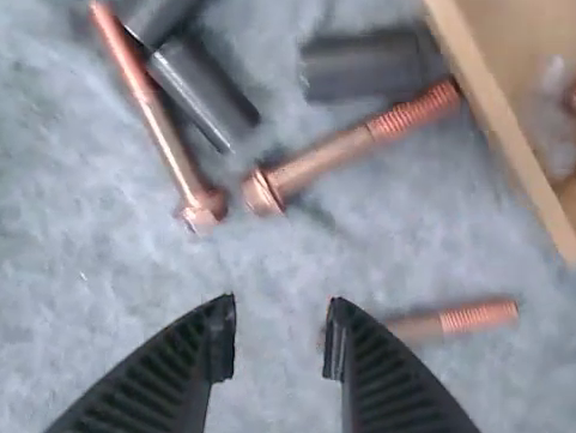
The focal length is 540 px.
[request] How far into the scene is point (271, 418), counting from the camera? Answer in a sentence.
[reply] Point (271, 418) has a depth from the camera of 22.3 cm.
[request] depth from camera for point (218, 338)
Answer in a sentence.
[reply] Seen from the camera, point (218, 338) lies at a depth of 11.4 cm.
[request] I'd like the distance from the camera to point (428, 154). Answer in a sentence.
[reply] The camera is separated from point (428, 154) by 17.8 cm.
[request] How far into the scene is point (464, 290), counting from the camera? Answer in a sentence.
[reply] From the lens, point (464, 290) is about 19.6 cm away.
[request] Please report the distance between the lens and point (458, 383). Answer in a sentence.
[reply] The distance from the camera to point (458, 383) is 21.0 cm.
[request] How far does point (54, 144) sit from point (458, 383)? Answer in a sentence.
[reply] Point (458, 383) and point (54, 144) are 17.3 cm apart.
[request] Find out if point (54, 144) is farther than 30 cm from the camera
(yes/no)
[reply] No.
